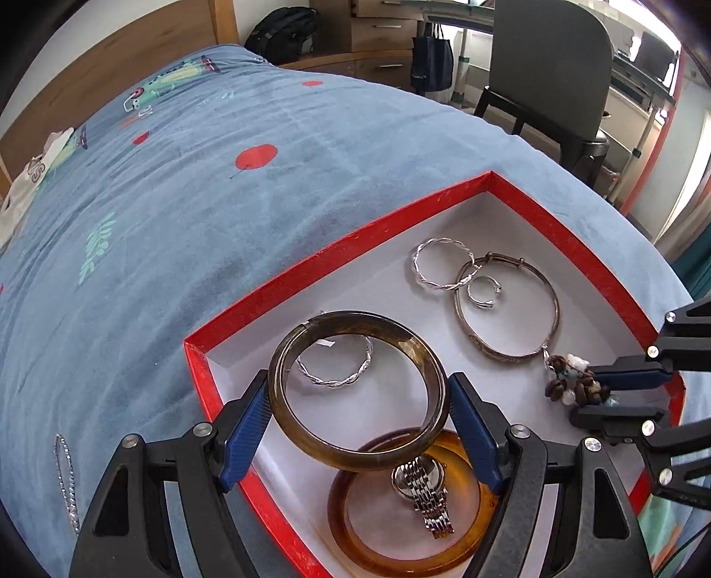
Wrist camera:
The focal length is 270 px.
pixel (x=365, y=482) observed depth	97 mm
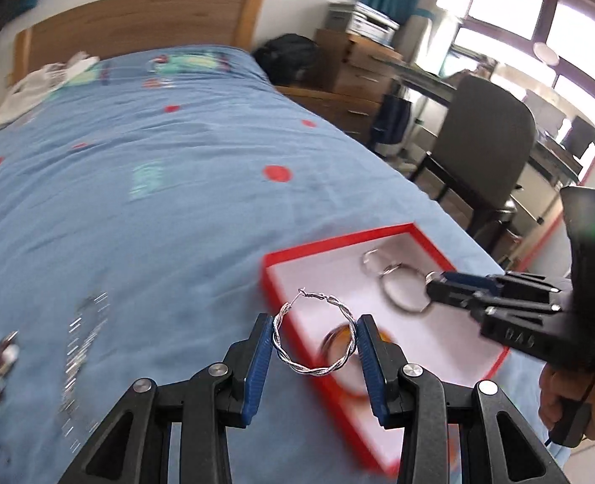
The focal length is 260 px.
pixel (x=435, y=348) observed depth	221 mm
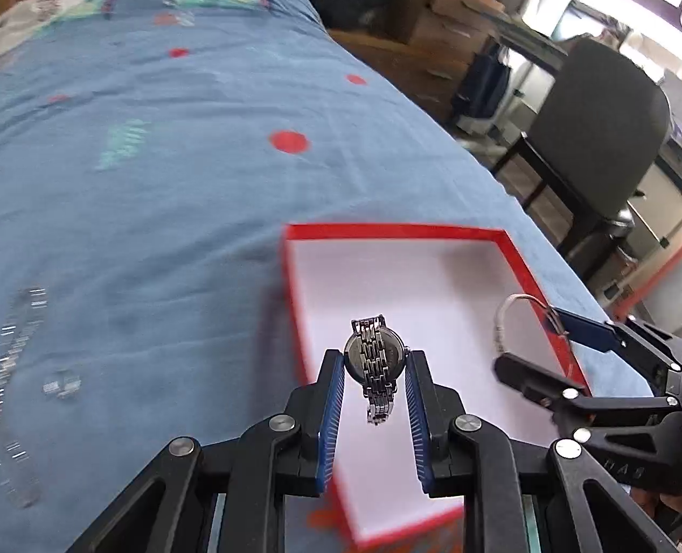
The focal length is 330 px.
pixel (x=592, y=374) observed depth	243 mm
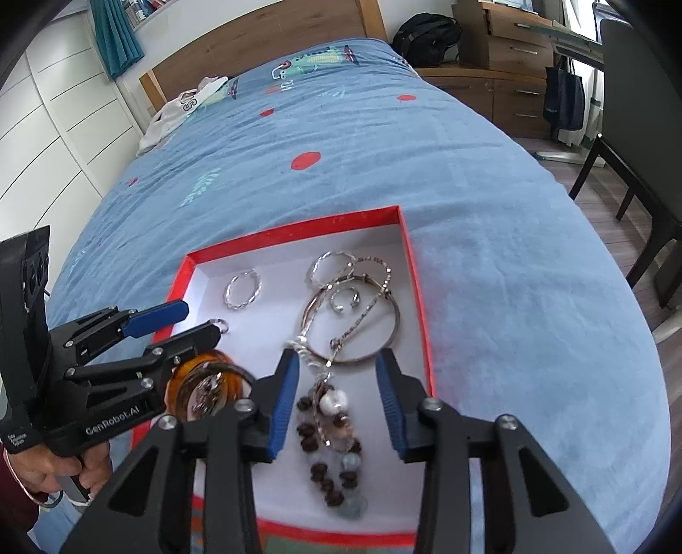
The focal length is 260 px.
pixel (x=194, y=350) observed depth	139 mm
